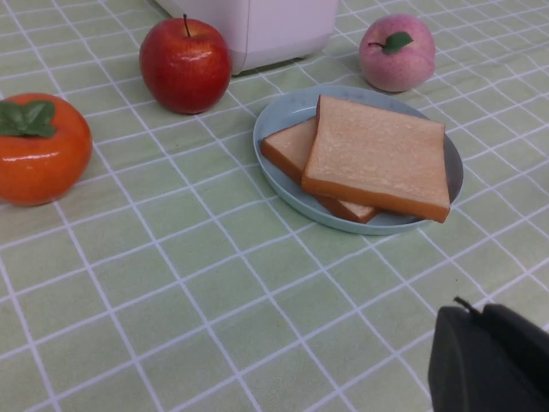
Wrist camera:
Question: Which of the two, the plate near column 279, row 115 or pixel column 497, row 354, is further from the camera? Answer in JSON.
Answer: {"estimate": "plate near column 279, row 115"}

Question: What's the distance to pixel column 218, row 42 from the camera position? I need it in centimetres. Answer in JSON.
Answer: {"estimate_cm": 44.5}

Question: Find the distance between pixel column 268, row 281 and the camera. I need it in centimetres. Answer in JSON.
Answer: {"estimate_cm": 35.7}

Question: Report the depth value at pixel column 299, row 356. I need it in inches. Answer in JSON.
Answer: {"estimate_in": 12.6}

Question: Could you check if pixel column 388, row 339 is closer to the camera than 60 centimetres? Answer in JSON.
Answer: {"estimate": true}

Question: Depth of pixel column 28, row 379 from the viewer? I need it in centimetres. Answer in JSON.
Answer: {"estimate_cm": 28.6}

